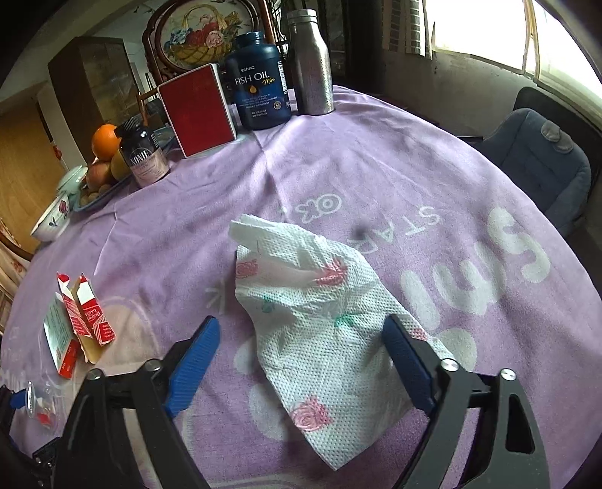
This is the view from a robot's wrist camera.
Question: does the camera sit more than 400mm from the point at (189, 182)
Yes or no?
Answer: No

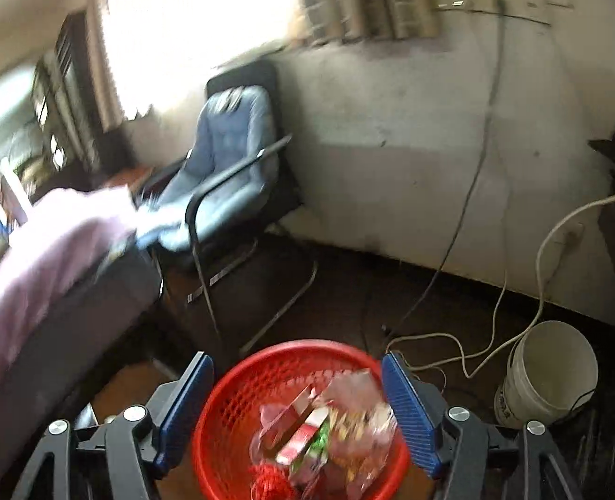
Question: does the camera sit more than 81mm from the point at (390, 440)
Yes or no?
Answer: Yes

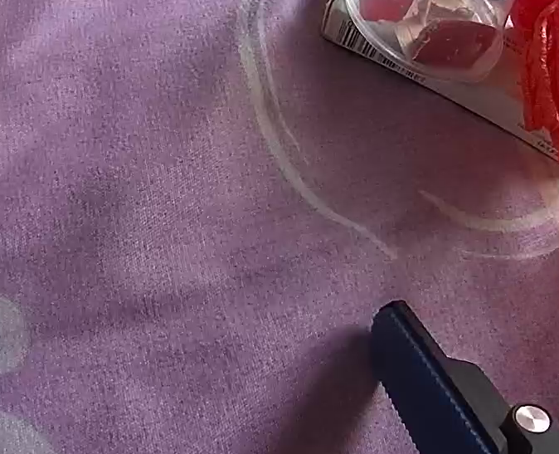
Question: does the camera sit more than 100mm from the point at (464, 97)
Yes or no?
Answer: Yes

